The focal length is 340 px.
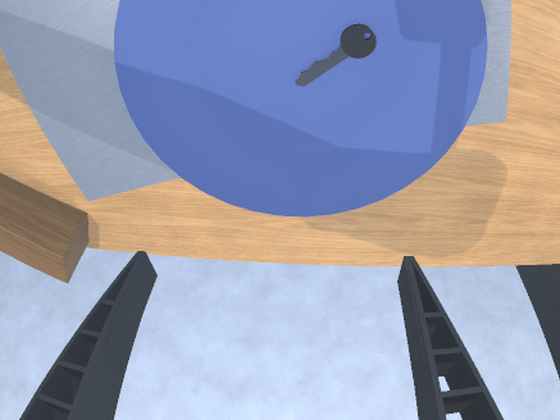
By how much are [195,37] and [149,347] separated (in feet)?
1.866

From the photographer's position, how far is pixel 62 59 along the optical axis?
18.7 centimetres

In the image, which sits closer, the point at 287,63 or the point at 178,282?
the point at 287,63

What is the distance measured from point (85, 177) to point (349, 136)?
0.217 meters

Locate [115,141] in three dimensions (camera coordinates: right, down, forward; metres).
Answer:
(-0.124, -0.050, 0.231)

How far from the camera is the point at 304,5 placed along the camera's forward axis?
157 millimetres

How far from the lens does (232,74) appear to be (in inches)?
7.43

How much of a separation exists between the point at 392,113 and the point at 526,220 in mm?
178

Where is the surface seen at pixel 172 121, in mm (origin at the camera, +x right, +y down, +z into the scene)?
(-70, -56, 205)

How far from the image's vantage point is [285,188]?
23.4 centimetres

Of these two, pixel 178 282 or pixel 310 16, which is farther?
pixel 178 282

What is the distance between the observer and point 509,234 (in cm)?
26.4

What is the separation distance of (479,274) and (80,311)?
2.928ft

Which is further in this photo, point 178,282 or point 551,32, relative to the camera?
point 178,282

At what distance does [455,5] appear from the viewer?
0.449 ft

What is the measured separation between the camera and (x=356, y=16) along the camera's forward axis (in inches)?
6.21

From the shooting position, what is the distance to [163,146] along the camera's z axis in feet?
0.705

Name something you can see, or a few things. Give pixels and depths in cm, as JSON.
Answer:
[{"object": "block", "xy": [27, 224], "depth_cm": 24.8}, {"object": "plate", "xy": [281, 14], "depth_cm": 16.2}, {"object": "key", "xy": [345, 50], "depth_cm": 17.0}]
